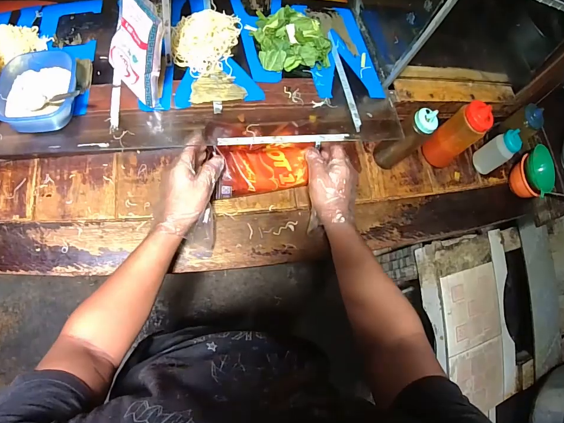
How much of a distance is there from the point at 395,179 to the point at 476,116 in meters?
0.208

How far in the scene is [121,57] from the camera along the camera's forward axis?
17.03 inches

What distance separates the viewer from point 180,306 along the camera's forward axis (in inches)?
54.17

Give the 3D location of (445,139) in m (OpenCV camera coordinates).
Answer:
(0.333, -0.130, 0.674)

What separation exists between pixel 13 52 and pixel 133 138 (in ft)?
0.848

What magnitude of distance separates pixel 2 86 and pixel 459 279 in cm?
121.4

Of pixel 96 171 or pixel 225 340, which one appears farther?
pixel 96 171

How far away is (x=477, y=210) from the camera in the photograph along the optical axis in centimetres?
75.7

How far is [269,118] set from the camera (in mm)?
564

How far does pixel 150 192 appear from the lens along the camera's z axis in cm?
58.7

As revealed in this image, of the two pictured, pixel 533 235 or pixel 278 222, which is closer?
pixel 278 222

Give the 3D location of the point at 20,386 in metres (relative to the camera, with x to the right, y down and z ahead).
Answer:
(-0.227, 0.176, 0.246)

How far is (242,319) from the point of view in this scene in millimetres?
1453

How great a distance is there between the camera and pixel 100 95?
0.473 m

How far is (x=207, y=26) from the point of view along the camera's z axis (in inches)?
19.73

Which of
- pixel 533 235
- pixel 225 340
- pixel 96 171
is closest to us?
pixel 225 340

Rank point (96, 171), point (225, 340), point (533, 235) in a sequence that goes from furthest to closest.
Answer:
point (533, 235), point (96, 171), point (225, 340)

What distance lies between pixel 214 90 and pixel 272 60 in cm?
11.0

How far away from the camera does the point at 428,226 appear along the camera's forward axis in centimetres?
70.5

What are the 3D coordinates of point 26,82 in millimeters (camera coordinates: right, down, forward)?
(-377, -184, 422)

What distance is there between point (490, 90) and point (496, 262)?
0.642m

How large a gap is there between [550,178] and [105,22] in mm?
1014
